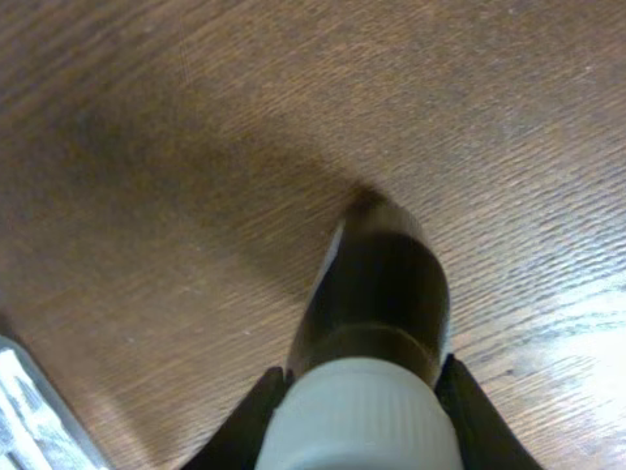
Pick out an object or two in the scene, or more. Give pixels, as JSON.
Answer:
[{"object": "dark bottle", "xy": [381, 287]}]

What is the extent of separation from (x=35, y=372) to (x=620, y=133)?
0.240 metres

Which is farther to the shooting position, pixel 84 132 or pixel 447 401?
pixel 84 132

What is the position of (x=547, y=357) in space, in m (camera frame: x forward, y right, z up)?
(0.162, 0.094, -0.049)

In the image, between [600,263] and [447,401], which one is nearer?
[447,401]

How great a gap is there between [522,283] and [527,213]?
0.090 ft

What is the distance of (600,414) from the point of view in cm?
16.5

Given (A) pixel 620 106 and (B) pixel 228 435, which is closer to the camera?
(B) pixel 228 435

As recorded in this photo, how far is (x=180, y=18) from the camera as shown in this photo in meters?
0.149

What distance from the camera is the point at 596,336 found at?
0.520ft

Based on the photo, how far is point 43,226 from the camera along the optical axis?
16.9 centimetres

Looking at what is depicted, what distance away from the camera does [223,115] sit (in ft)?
0.505

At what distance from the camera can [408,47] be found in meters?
0.144

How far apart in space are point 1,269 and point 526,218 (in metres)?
0.204

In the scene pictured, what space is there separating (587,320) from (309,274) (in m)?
0.110

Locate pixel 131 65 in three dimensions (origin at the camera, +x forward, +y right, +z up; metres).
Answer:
(0.153, -0.064, 0.060)

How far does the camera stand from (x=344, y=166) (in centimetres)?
15.4

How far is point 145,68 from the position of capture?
15.3 centimetres
